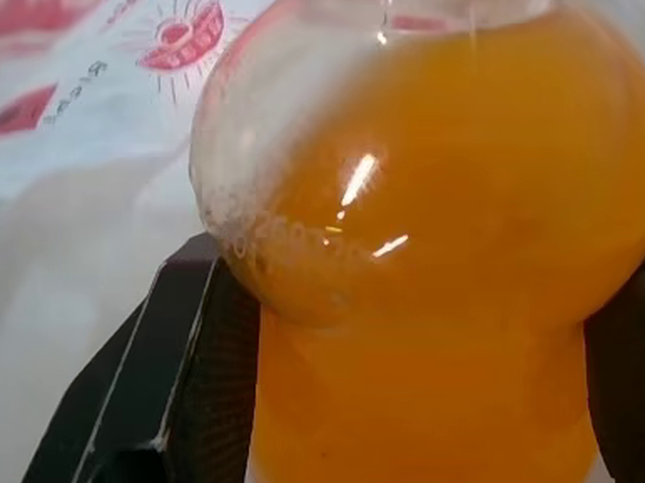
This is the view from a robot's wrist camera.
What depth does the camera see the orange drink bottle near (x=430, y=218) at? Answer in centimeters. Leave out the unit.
6.5
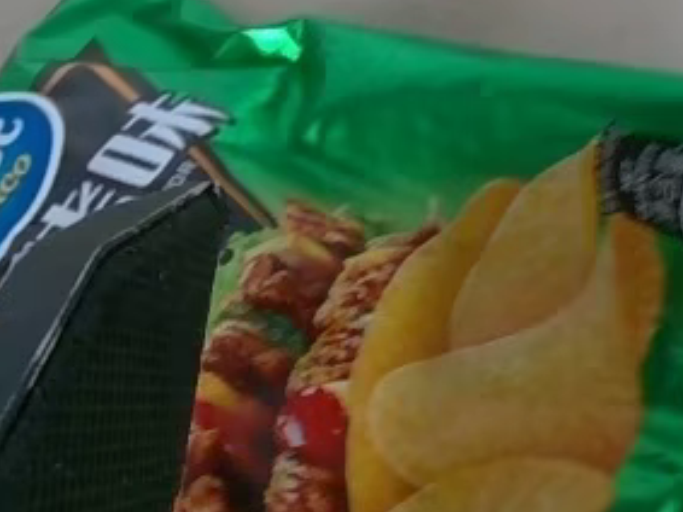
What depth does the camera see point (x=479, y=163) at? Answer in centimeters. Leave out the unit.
16.8
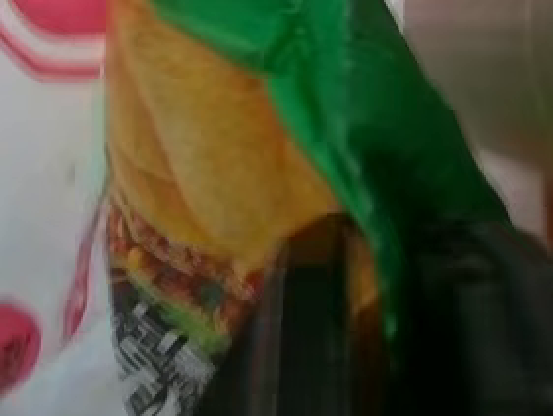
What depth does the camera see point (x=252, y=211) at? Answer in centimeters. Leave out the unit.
10.5
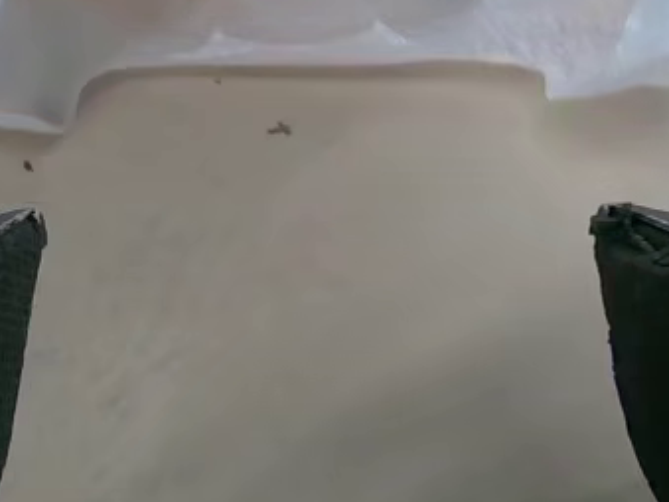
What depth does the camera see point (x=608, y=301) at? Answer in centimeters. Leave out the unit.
10.2
